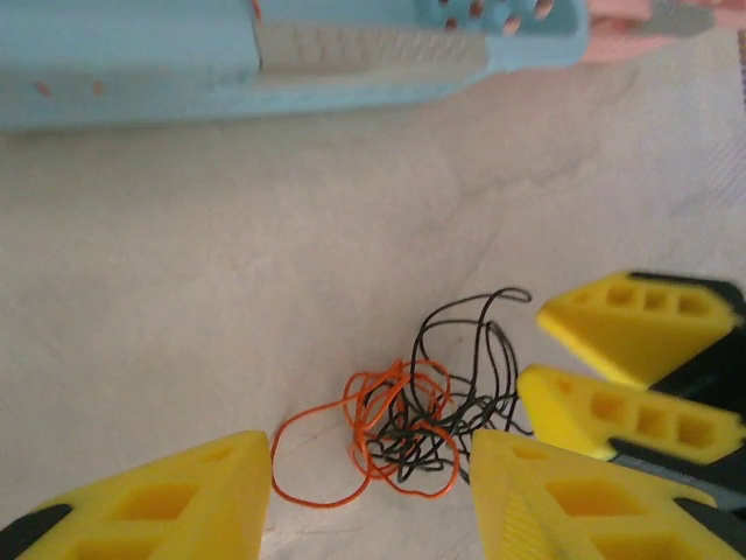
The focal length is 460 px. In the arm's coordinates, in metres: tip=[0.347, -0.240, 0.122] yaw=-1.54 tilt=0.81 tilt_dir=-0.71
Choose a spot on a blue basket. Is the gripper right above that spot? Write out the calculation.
Blue basket: pixel (84, 63)
Where the gripper would land: (215, 398)
Error right in the picture ≈ -0.053 m
Error up in the picture ≈ 0.075 m
Picture right, in the arm's axes = (cos(yaw), sin(yaw)) = (cos(-1.54), sin(-1.54)) = (0.031, -1.000)
Picture up, in the arm's axes = (-sin(yaw), cos(yaw)) = (1.000, 0.031)
Move = error right × picture right + error up × picture up = -0.053 × (0.031, -1.000) + 0.075 × (1.000, 0.031) = (0.073, 0.055) m
Goal = tip + move = (0.347, -0.240) + (0.073, 0.055) = (0.420, -0.185) m
Length of the move = √(0.073² + 0.055²) = 0.091 m
Lined up (within 0.02 m)? 0.091 ≥ 0.02, so no
